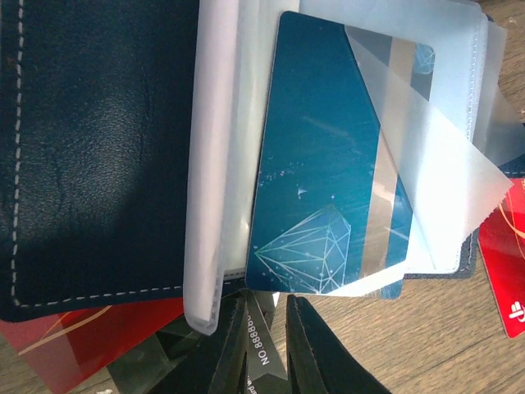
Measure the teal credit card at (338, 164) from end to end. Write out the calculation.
Actual size: about 7.6 cm
Endpoints: (322, 293), (353, 54)
Apparent size = sqrt((353 - 322)^2 + (293 - 54)^2) = 241 px
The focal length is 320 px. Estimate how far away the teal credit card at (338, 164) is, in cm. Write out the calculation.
Depth = focal length * actual size / apparent size = 320 * 7.6 / 241 = 10.1 cm
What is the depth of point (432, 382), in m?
0.135
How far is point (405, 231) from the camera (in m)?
0.107
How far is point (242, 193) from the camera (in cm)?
9.5
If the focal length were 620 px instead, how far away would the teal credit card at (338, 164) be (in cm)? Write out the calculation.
Depth = focal length * actual size / apparent size = 620 * 7.6 / 241 = 19.6 cm
